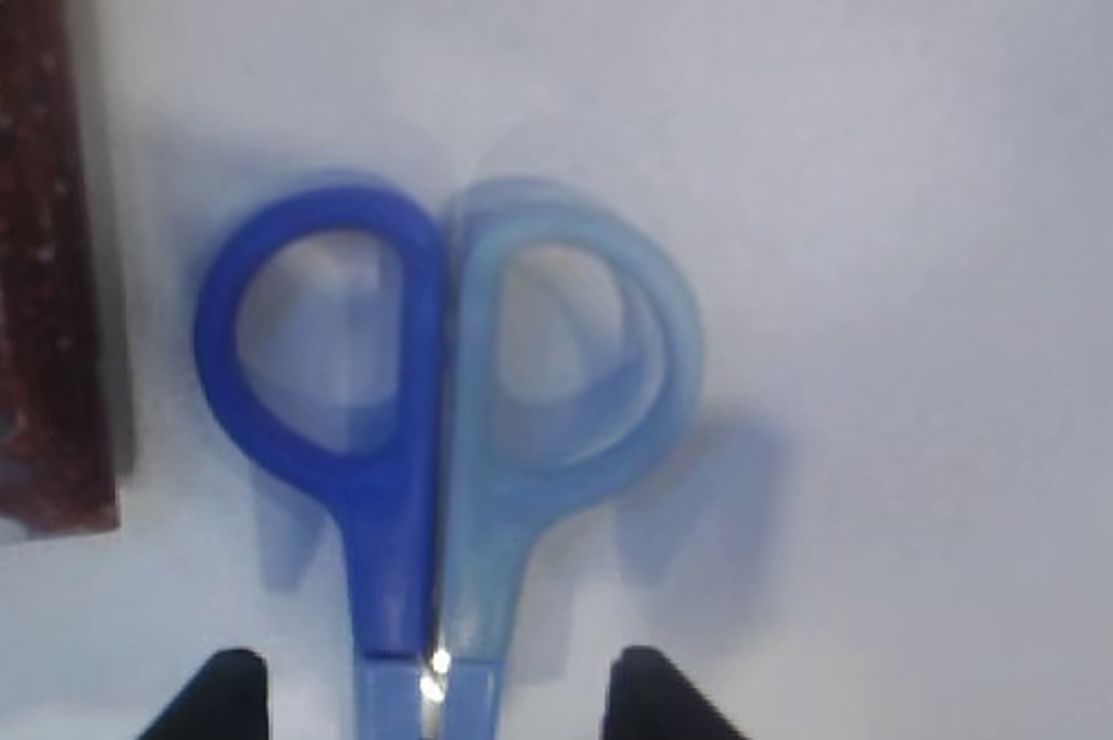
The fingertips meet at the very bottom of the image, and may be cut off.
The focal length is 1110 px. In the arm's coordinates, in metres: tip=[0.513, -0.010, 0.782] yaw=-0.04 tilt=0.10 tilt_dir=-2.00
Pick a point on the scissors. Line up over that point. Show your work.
Scissors: pixel (436, 583)
Going straight down, the gripper lands at: (439, 663)
Offset right in the image ≈ -0.001 m
Offset up in the image ≈ 0.012 m
Image right, in the arm's axes = (cos(yaw), sin(yaw)) = (cos(-0.04), sin(-0.04)) = (0.999, -0.040)
Image up, in the arm's axes = (-sin(yaw), cos(yaw)) = (0.040, 0.999)
Move = offset right × image right + offset up × image up = -0.001 × (0.999, -0.040) + 0.012 × (0.040, 0.999) = (-0.001, 0.012) m
Target = tip + move = (0.513, -0.010) + (-0.001, 0.012) = (0.512, 0.002) m
Distance to move = √((-0.001)² + 0.012²) = 0.012 m
Lined up before moving (within 0.02 m)? 0.012 < 0.02, so yes
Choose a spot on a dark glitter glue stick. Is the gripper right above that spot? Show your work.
Dark glitter glue stick: pixel (10, 222)
Going straight down, the gripper lands at: (439, 663)
Offset right in the image ≈ -0.041 m
Offset up in the image ≈ 0.053 m
Image right, in the arm's axes = (cos(yaw), sin(yaw)) = (cos(-0.04), sin(-0.04)) = (0.999, -0.040)
Image up, in the arm's axes = (-sin(yaw), cos(yaw)) = (0.040, 0.999)
Move = offset right × image right + offset up × image up = -0.041 × (0.999, -0.040) + 0.053 × (0.040, 0.999) = (-0.039, 0.055) m
Target = tip + move = (0.513, -0.010) + (-0.039, 0.055) = (0.474, 0.045) m
Distance to move = √((-0.039)² + 0.055²) = 0.067 m
Lined up (within 0.02 m)? 0.067 ≥ 0.02, so no
